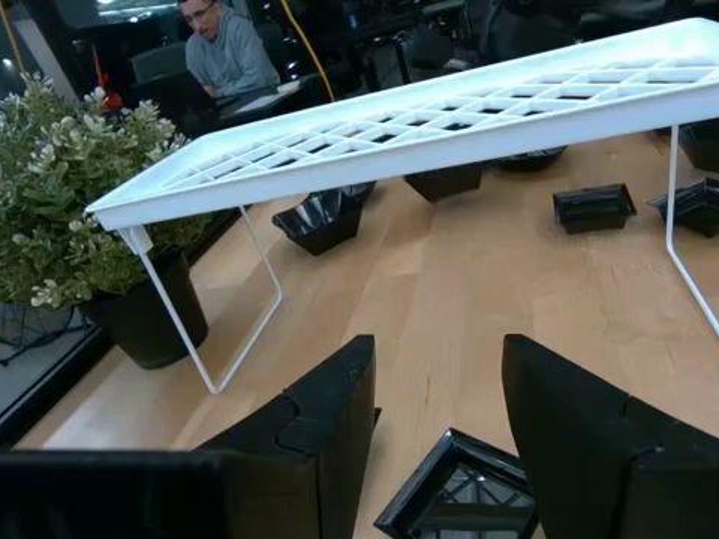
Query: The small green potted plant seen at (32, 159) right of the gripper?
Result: No.
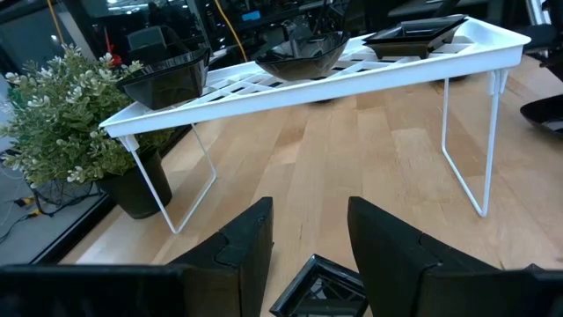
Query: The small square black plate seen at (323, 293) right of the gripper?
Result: Yes.
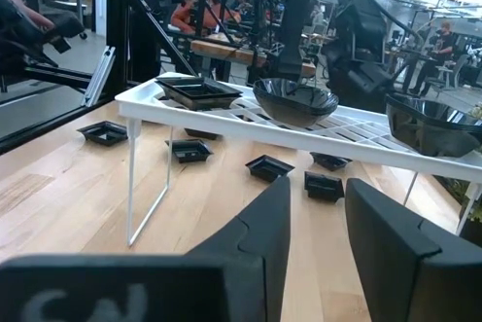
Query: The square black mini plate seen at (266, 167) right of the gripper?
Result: No.
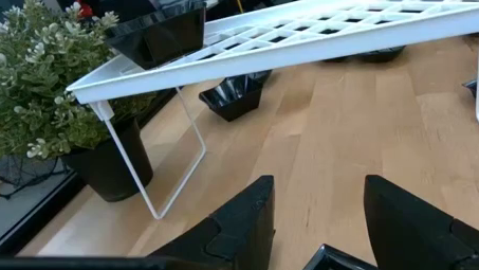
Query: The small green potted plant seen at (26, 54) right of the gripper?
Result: No.
